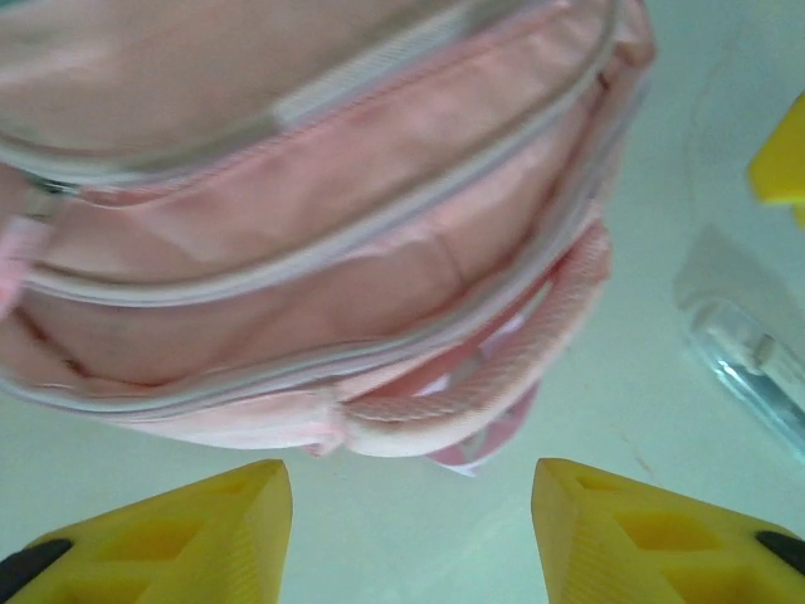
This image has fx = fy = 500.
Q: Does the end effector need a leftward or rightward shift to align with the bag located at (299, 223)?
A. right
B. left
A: B
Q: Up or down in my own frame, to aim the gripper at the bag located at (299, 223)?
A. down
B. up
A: B
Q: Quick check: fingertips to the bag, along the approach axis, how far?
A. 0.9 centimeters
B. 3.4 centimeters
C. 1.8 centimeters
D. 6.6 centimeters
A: D
